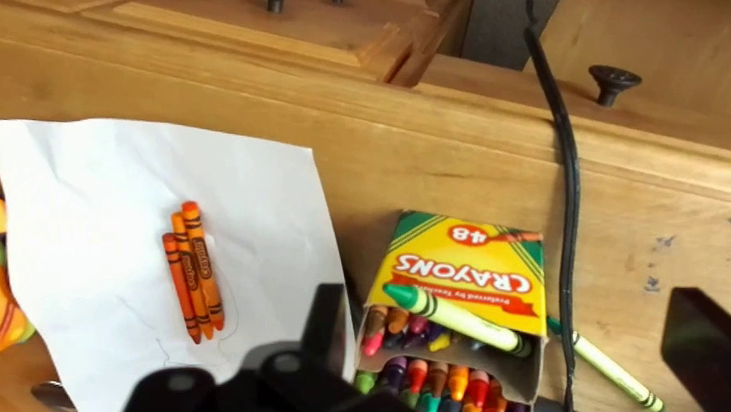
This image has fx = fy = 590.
Please give distance of point column 441, row 392 from point column 98, row 284. Answer in cm.
24.0 centimeters
Camera-wise, point column 441, row 392 or point column 461, row 84, which is closer?
point column 441, row 392
Give the depth of point column 639, row 279 relative to the camera. Answer in cm.
30.2 centimeters
Pick the nearer of point column 98, row 284 and point column 637, row 309.
point column 637, row 309
